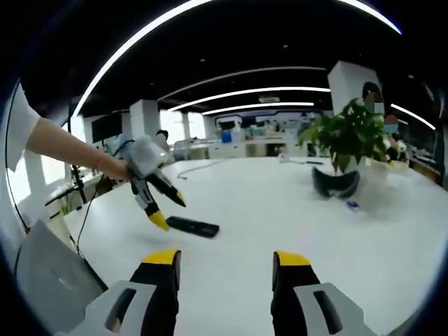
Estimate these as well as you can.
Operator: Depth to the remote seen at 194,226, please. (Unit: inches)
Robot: It's 13.1 inches away.
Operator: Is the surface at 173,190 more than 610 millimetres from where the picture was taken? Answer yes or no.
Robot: no
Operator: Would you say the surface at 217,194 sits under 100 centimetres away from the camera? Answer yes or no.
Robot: yes
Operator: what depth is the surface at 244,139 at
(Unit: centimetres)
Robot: I'd estimate 351.7 centimetres.
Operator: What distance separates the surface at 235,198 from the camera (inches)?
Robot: Maybe 19.1 inches.
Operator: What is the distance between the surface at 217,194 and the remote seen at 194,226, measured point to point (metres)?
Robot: They're about 0.218 metres apart.
